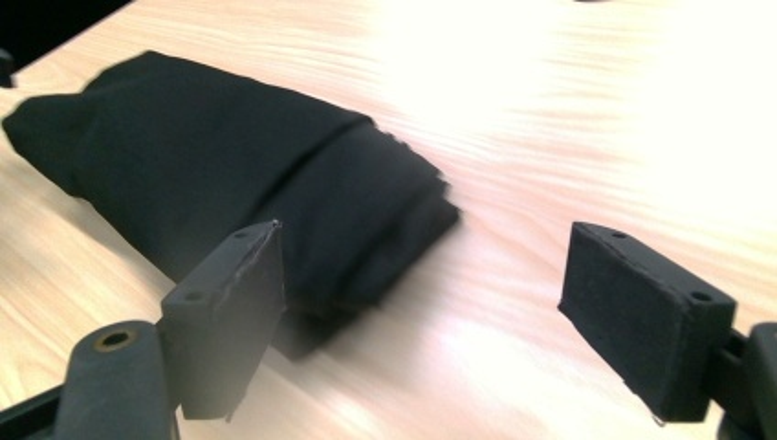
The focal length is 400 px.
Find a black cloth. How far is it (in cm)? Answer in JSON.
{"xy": [200, 151], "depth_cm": 21.5}
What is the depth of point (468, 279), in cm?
19.5
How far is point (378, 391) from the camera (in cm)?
17.2
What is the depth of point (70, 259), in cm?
25.6
